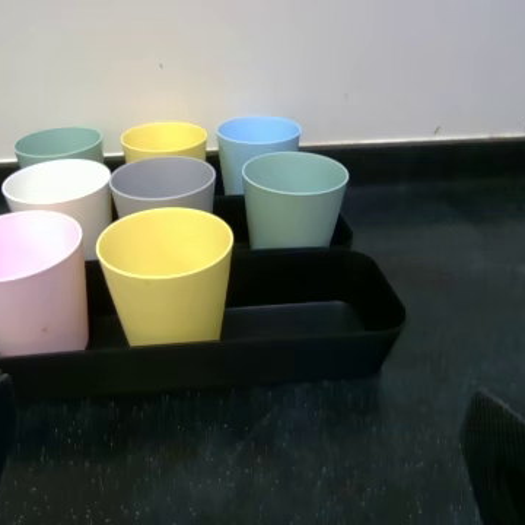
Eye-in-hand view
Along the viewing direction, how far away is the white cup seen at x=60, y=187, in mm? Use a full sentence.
The white cup seen at x=60, y=187 lies at roughly 360 mm from the camera.
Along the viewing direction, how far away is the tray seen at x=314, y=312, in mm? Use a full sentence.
The tray seen at x=314, y=312 lies at roughly 342 mm from the camera.
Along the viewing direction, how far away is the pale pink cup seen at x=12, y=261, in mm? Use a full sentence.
The pale pink cup seen at x=12, y=261 lies at roughly 298 mm from the camera.
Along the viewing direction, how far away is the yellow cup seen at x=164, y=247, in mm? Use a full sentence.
The yellow cup seen at x=164, y=247 lies at roughly 304 mm from the camera.
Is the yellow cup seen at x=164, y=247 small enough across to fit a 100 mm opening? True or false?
true
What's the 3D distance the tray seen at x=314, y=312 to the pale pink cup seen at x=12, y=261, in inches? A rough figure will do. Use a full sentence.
The pale pink cup seen at x=12, y=261 lies at a distance from the tray seen at x=314, y=312 of about 8 in.
